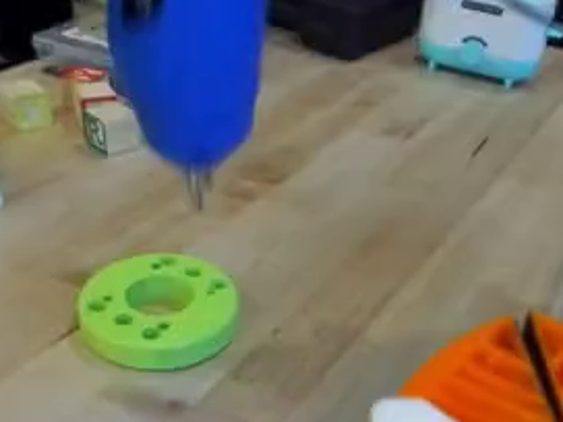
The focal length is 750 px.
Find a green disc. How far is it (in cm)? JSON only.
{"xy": [156, 303], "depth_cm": 44.1}
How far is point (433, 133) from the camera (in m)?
0.690
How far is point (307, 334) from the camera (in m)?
0.443
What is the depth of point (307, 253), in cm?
51.0
